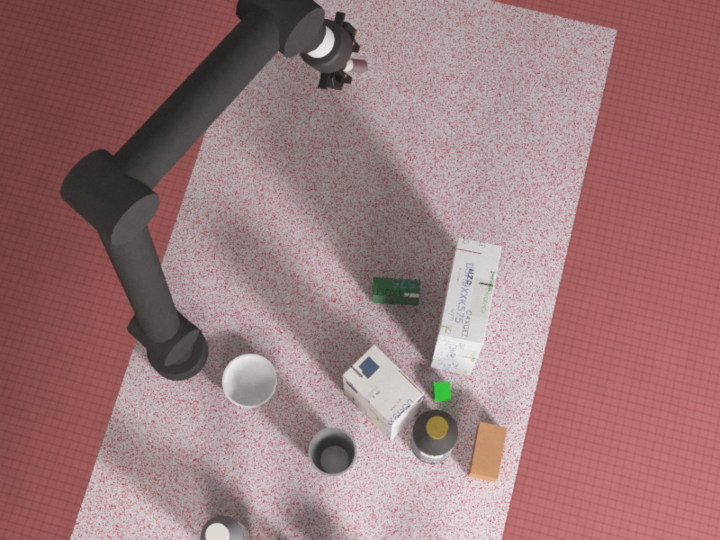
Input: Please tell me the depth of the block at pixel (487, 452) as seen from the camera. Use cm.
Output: 167 centimeters
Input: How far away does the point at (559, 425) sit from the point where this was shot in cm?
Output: 259 centimeters
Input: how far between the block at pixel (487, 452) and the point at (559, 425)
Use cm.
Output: 96 centimeters
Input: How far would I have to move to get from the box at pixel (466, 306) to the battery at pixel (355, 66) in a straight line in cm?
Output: 36 centimeters
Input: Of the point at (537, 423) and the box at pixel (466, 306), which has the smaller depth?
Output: The box at pixel (466, 306)
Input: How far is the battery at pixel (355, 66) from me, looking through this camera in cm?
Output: 148 centimeters
